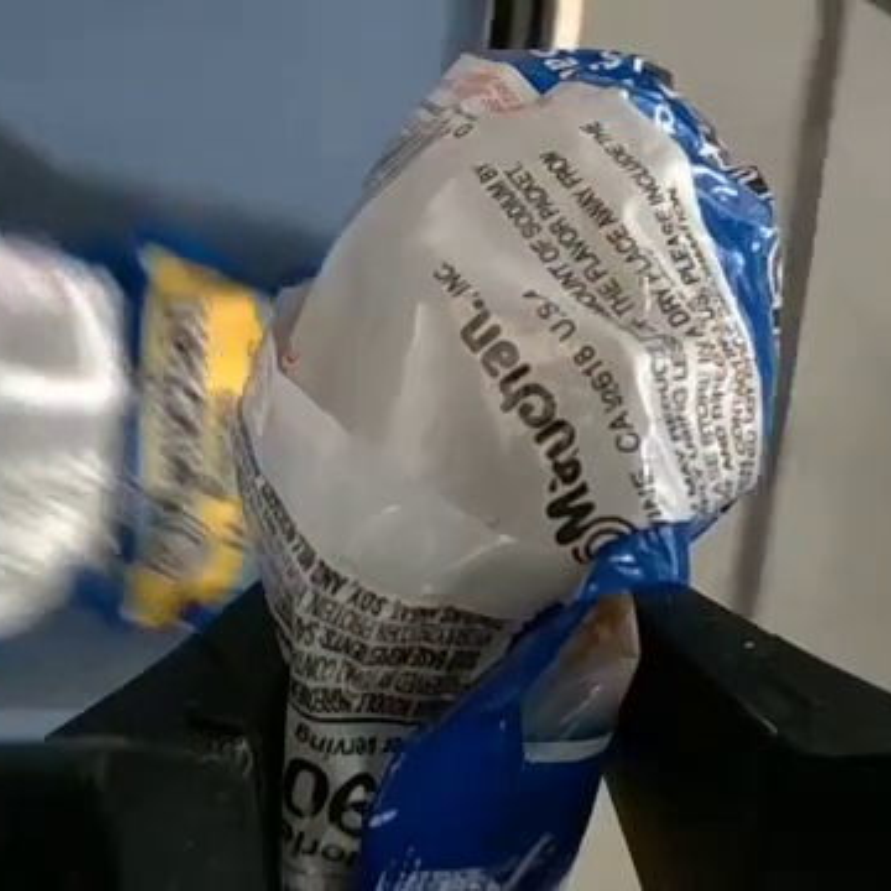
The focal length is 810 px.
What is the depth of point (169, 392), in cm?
25.0
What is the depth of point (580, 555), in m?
0.065
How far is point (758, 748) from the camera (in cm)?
6.1
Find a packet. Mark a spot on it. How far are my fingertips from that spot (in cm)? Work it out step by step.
Where the fingertips would meet: at (478, 582), depth: about 10.9 cm
Packet: at (508, 397), depth: about 6.4 cm
Forward = object depth - fingertip depth = 6.4 - 10.9 = -4.5 cm
Right of the fingertips: about -0.2 cm
Down from the fingertips: about -2.2 cm
Total distance = sqrt(forward^2 + right^2 + down^2) = sqrt((-4.5)^2 + (-0.2)^2 + (-2.2)^2) = 5.0 cm
